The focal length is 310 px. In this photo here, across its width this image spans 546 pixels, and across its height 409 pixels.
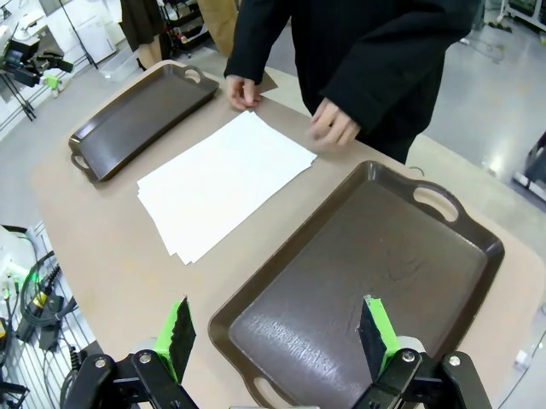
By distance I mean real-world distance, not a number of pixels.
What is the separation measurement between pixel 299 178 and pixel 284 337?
27.7 cm

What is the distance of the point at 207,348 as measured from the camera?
40.8 centimetres

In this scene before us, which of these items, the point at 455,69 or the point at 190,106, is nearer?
the point at 190,106

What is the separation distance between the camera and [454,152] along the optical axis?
162.8 centimetres

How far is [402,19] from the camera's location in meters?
0.381

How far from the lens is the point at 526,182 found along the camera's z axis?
1.401 m

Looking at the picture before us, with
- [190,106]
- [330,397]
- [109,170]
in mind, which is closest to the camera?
[330,397]

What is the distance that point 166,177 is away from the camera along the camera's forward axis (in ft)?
1.971

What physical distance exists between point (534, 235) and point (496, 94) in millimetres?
1297

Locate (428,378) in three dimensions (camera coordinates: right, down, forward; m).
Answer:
(0.050, 0.053, 0.081)

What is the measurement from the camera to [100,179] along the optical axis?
606mm

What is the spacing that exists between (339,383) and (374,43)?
49.8 centimetres

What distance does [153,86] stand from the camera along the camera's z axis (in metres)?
0.820

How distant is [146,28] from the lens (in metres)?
1.757

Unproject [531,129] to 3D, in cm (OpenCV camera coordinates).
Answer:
(187.0, -61.0, 161.1)

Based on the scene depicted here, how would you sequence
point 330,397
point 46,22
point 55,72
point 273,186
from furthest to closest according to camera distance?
point 55,72 → point 46,22 → point 273,186 → point 330,397

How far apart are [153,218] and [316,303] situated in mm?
336

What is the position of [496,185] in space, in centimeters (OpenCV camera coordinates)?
(128.2, -16.4, 144.8)

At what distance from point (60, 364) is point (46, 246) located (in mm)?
353

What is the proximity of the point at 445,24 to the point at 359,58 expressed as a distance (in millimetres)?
156

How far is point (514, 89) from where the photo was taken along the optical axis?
1856 millimetres

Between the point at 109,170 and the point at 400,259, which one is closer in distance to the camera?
the point at 400,259

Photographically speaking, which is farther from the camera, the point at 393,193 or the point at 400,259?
the point at 393,193
